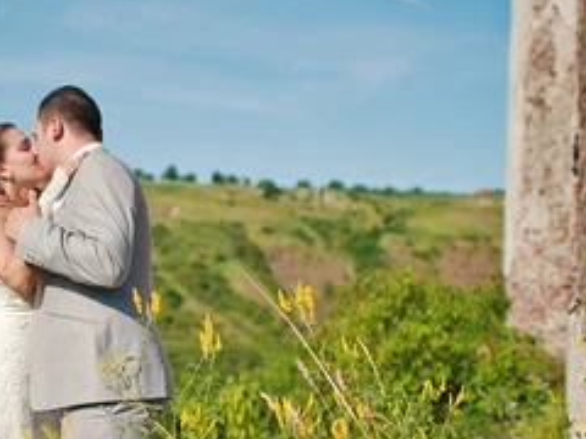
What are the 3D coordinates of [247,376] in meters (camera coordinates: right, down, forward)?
(-0.41, 1.43, 8.39)

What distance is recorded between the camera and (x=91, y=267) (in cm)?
322

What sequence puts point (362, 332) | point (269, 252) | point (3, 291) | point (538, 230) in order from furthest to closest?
point (269, 252) > point (538, 230) > point (362, 332) > point (3, 291)

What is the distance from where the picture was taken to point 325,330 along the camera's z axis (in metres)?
8.59

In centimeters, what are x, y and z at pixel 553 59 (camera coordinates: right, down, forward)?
(267, -164, 1042)

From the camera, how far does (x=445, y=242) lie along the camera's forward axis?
65.6 feet

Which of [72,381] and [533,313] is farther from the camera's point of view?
[533,313]

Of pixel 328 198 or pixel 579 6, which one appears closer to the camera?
pixel 579 6

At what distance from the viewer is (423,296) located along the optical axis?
9202 millimetres

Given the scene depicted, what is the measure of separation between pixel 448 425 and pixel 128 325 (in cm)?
121

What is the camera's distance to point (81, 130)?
3.58 metres

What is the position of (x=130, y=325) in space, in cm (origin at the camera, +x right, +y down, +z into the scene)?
(-60, 39, 337)

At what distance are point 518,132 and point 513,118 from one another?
38 centimetres

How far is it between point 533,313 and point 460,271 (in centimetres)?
813

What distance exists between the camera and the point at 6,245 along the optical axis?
3601mm

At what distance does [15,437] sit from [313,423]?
1467 millimetres

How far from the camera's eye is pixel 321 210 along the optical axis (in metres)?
25.3

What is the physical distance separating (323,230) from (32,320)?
2022 centimetres

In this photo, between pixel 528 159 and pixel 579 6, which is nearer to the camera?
pixel 579 6

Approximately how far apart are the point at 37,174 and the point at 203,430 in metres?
1.64

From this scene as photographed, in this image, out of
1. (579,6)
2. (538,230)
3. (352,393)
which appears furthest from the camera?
(538,230)

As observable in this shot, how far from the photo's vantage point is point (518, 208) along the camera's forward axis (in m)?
10.7

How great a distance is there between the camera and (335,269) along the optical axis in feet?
72.5
